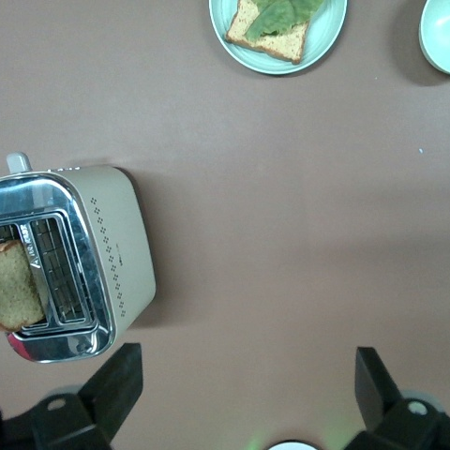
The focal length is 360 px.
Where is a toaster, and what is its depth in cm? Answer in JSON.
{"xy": [76, 220], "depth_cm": 43.9}
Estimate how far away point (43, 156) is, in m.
0.600
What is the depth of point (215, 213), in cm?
60.9
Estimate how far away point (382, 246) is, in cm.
60.8
